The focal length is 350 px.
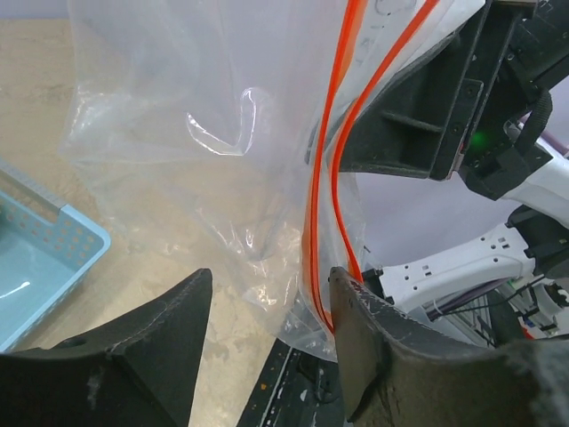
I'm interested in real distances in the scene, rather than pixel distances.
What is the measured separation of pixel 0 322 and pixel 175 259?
0.697 feet

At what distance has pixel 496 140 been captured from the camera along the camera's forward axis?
0.845 ft

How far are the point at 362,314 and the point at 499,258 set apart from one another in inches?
17.17

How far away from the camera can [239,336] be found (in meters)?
0.496

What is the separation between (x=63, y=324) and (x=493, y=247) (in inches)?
21.01

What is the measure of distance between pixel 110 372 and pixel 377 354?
0.053 meters

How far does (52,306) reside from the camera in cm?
32.7

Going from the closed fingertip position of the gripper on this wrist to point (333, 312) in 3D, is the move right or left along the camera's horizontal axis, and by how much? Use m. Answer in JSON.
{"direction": "right", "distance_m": 0.026}

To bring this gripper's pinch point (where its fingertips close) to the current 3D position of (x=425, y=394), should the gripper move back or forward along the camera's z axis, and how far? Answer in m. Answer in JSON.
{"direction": "back", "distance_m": 0.096}

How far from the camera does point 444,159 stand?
173 mm

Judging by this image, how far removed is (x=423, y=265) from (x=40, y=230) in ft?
1.593

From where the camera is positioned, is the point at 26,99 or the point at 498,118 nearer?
the point at 498,118

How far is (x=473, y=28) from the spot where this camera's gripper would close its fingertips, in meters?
0.142

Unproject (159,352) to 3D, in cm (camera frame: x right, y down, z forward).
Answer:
(-3.2, 3.4, 8.5)

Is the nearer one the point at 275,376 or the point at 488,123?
the point at 488,123

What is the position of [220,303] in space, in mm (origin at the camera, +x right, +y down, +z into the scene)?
(-102, 128, 509)

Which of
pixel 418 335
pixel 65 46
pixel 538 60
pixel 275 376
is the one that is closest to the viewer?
pixel 418 335

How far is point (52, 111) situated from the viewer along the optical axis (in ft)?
1.762

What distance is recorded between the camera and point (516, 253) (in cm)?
43.8

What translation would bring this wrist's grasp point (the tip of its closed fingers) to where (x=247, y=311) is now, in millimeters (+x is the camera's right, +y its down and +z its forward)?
(-55, 121, 382)

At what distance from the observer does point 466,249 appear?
473 mm

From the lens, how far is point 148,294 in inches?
17.81

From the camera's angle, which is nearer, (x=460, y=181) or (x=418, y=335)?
(x=418, y=335)

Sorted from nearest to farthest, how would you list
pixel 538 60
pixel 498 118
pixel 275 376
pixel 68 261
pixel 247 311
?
1. pixel 538 60
2. pixel 498 118
3. pixel 68 261
4. pixel 275 376
5. pixel 247 311

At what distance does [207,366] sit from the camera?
44.3cm

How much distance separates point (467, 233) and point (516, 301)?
0.706m

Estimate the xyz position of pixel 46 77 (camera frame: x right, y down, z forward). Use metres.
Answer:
(-0.406, -0.232, 0.572)
